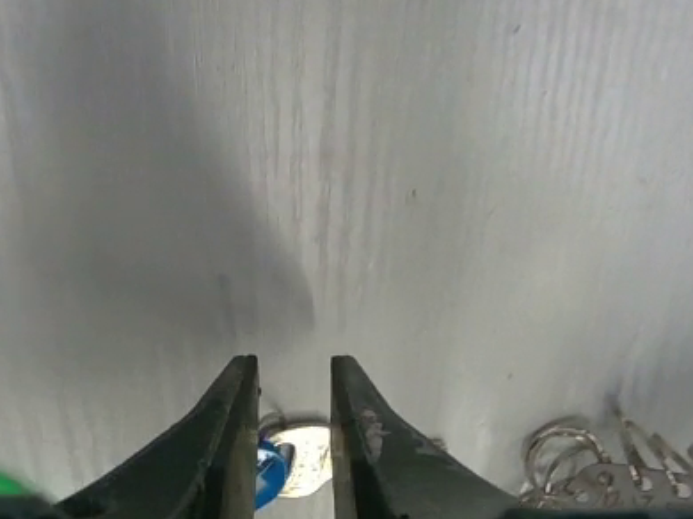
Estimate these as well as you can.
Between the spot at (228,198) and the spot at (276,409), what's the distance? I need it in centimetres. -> 5.6 centimetres
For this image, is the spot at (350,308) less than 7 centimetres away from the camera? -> no
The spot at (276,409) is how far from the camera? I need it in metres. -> 0.164 metres
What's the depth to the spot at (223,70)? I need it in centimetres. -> 12.4 centimetres
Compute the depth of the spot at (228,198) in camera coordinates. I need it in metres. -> 0.135 metres
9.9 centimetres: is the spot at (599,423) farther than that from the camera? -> yes
